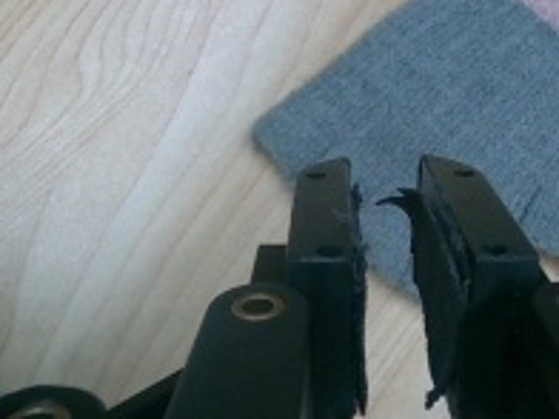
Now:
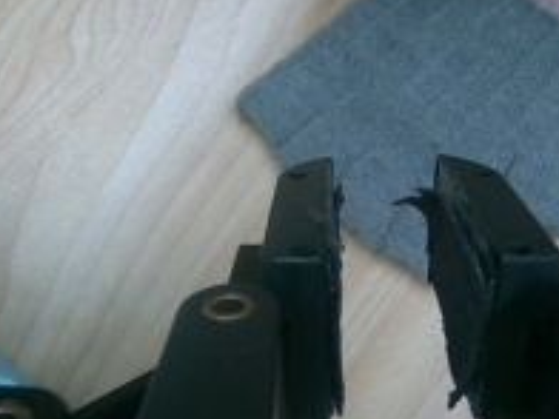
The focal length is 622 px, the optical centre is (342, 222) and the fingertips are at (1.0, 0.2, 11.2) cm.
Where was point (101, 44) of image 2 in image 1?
[111, 71]
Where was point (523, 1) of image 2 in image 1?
[545, 30]
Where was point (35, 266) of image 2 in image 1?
[42, 302]
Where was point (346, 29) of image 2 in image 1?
[364, 58]
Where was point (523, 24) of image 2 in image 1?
[545, 53]
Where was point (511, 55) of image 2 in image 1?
[533, 85]
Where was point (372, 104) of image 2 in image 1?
[390, 135]
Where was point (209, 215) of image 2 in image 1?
[222, 249]
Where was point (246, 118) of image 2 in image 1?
[261, 149]
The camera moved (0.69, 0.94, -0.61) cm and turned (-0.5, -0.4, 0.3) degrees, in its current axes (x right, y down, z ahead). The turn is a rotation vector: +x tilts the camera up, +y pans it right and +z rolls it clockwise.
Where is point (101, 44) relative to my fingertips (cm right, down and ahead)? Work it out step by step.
Same point in image 1: (111, 71)
Lens distortion: small
Corrected for the turn = (111, 71) rotated by (0.5, 0.4, -0.3) degrees = (115, 67)
Disparity in y = 67 - 44 = 23 px
Pixels from centre = 67 - 222 = -155 px
Depth = (focal length * move down - pixels from centre * move ahead) / disparity = (622 * 0.94 - (-155) * (-0.61)) / 23 = (584.68 - 94.55) / 23 = 490.13 / 23 = 21.3 cm
Right of the camera = (x - centre x) * depth / focal length = (101 - 342) * 21.3 / 622 = -8.3 cm
Down from the camera = (y - centre y) * depth / focal length = (44 - 222) * 21.3 / 622 = -6.1 cm
Offset = (right, down, depth) - fingertips = (-8.3, -6.1, 21.3) - (1.0, 0.2, 11.2) = (-9.3, -6.3, 10.1) cm
Between the fingers? no
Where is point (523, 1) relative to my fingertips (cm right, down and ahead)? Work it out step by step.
Same point in image 1: (545, 30)
Lens distortion: small
Corrected for the turn = (545, 30) rotated by (0.5, 0.4, -0.3) degrees = (549, 23)
Disparity in x = 549 - 523 = 26 px
Pixels from centre = 549 - 342 = 207 px
Depth = (focal length * move right - pixels from centre * move ahead) / disparity = (622 * 0.69 - 207 * (-0.61)) / 26 = (429.18 - (-126.27)) / 26 = 555.45 / 26 = 21.4 cm
Right of the camera = (x - centre x) * depth / focal length = (523 - 342) * 21.4 / 622 = 6.2 cm
Down from the camera = (y - centre y) * depth / focal length = (1 - 222) * 21.4 / 622 = -7.6 cm
Offset = (right, down, depth) - fingertips = (6.2, -7.6, 21.4) - (1.0, 0.2, 11.2) = (5.2, -7.8, 10.2) cm
Between the fingers? no
